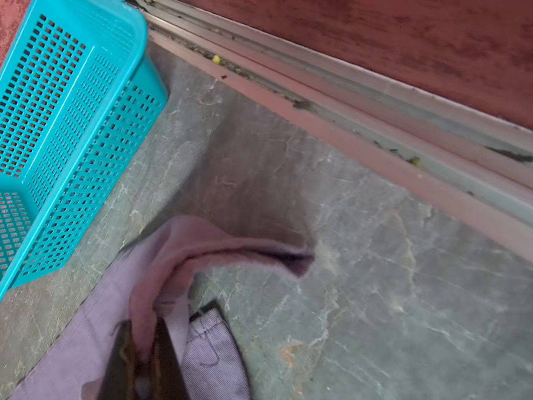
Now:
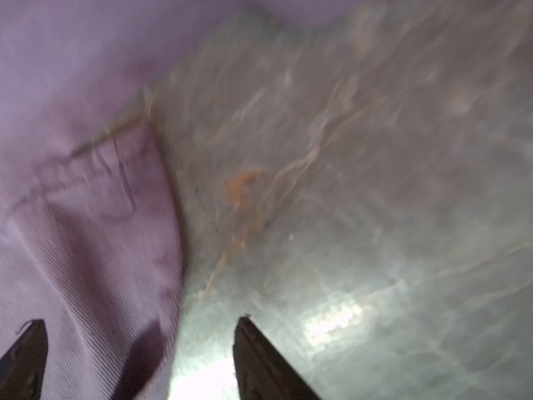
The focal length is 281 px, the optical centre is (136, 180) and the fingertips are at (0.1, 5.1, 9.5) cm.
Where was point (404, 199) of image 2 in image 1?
[386, 364]
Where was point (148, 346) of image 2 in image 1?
out of view
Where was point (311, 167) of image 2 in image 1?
[326, 342]
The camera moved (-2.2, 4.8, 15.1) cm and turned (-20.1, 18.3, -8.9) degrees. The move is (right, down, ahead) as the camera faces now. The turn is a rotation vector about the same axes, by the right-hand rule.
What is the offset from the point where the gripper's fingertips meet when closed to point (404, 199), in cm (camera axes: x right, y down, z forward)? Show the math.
In image 1: (386, 364)
Lens distortion: small
Corrected for the turn = (386, 364) rotated by (20.1, -18.3, 8.9) degrees = (221, 247)
Parallax in x = 221 - 404 = -183 px
Pixels from centre = 221 - 136 = 85 px
Depth = (focal length * move right - pixels from centre * move ahead) / parallax = (281 * (-2.2) - 85 * 15.1) / (-183) = (-618.2 - 1283.5) / (-183) = -1901.7 / (-183) = 10.4 cm
Right of the camera = (x - centre x) * depth / focal length = (404 - 136) * 10.4 / 281 = 9.9 cm
Down from the camera = (y - centre y) * depth / focal length = (199 - 180) * 10.4 / 281 = 0.7 cm
From the fingertips = (right, down, depth) - fingertips = (9.9, 0.7, 10.4) - (0.1, 5.1, 9.5) = (9.8, -4.4, 0.9) cm
Is that point where the fingertips would close? no
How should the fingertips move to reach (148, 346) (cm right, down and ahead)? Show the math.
In image 1: out of view, so can't triangulate
Depth: about 14.4 cm
Right of the camera: about 0.6 cm
Down from the camera: about 7.9 cm
From the fingertips = (right, down, depth) - fingertips = (0.6, 7.9, 14.4) - (0.1, 5.1, 9.5) = (0.5, 2.8, 4.9) cm
Is that point where the fingertips would close? no
